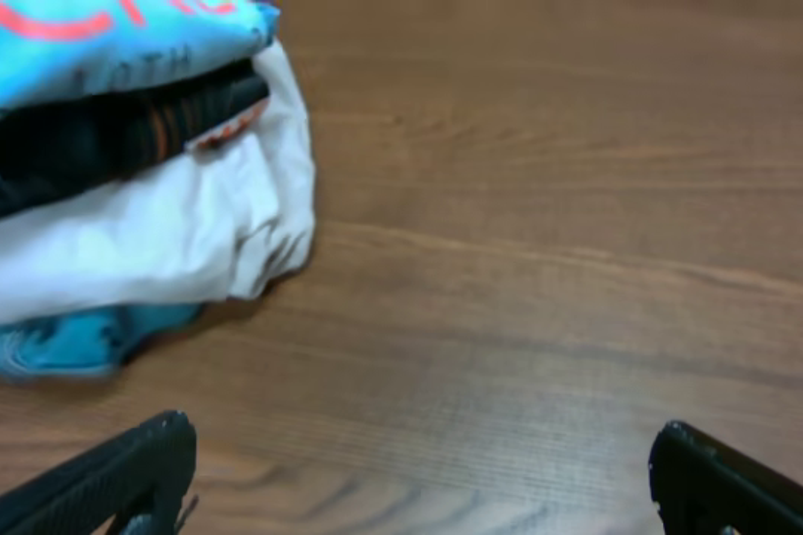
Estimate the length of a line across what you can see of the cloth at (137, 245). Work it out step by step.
True span: about 20.6 cm
Opposite edges: (11, 321), (310, 143)
Apparent span = sqrt((310 - 11)^2 + (321 - 143)^2) = 348 px
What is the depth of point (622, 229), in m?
0.34
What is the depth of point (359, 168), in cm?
36.8
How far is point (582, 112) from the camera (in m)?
0.41
